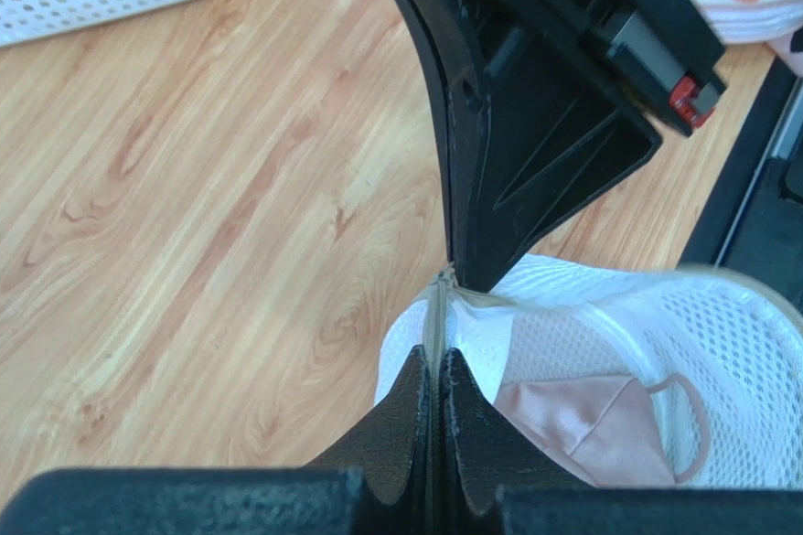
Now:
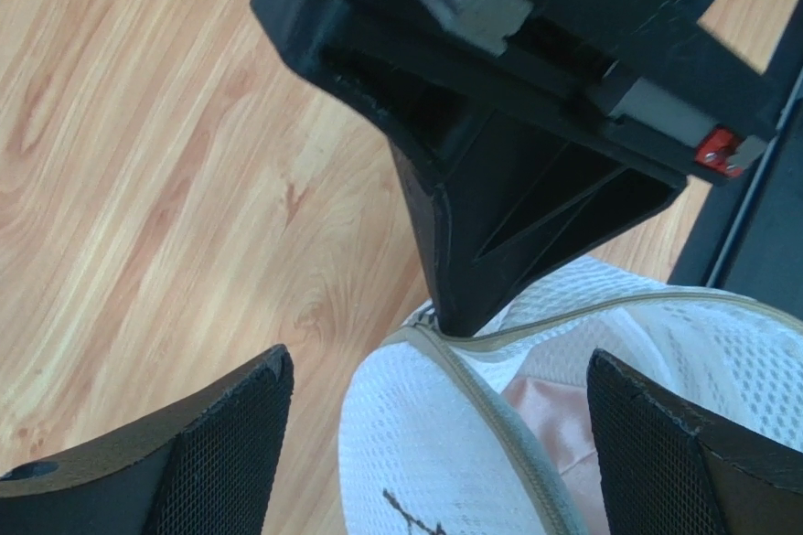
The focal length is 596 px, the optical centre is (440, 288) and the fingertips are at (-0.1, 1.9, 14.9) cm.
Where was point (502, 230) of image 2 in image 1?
[523, 178]
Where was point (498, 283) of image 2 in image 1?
[511, 238]
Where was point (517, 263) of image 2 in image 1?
[528, 218]
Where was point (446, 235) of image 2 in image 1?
[482, 161]
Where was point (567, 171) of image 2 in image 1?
[577, 121]
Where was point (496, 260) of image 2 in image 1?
[511, 211]
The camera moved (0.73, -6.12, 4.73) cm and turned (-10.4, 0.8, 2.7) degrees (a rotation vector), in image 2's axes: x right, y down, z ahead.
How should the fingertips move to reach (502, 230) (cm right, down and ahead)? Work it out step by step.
Match in image 1: (523, 178)
Lens distortion: small
Corrected for the turn = (523, 178) rotated by (10.4, -0.8, -2.7) degrees = (510, 57)
Parallax in y = 57 - 230 = -173 px
Pixels from centre = 57 - 288 = -231 px
Depth = (focal length * move down - pixels from centre * move ahead) / parallax = (596 * (-6.12) - (-231) * 4.73) / (-173) = (-3647.52 - (-1092.63)) / (-173) = -2554.89 / (-173) = 14.8 cm
Right of the camera = (x - centre x) * depth / focal length = (502 - 440) * 14.8 / 596 = 1.5 cm
Down from the camera = (y - centre y) * depth / focal length = (230 - 288) * 14.8 / 596 = -1.4 cm
Offset = (right, down, depth) - fingertips = (1.5, -1.4, 14.8) - (-0.1, 1.9, 14.9) = (1.6, -3.3, -0.1) cm
Would the fingertips close on that exact spot? no
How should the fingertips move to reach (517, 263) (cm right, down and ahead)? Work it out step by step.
Match in image 1: (528, 218)
Lens distortion: small
Corrected for the turn = (528, 218) rotated by (10.4, -0.8, -2.7) degrees = (517, 101)
Parallax in y = 101 - 263 = -162 px
Pixels from centre = 101 - 288 = -187 px
Depth = (focal length * move down - pixels from centre * move ahead) / parallax = (596 * (-6.12) - (-187) * 4.73) / (-162) = (-3647.52 - (-884.51)) / (-162) = -2763.01 / (-162) = 17.1 cm
Right of the camera = (x - centre x) * depth / focal length = (517 - 440) * 17.1 / 596 = 2.2 cm
Down from the camera = (y - centre y) * depth / focal length = (263 - 288) * 17.1 / 596 = -0.7 cm
Offset = (right, down, depth) - fingertips = (2.2, -0.7, 17.1) - (-0.1, 1.9, 14.9) = (2.3, -2.6, 2.2) cm
Would the fingertips close on that exact spot? no
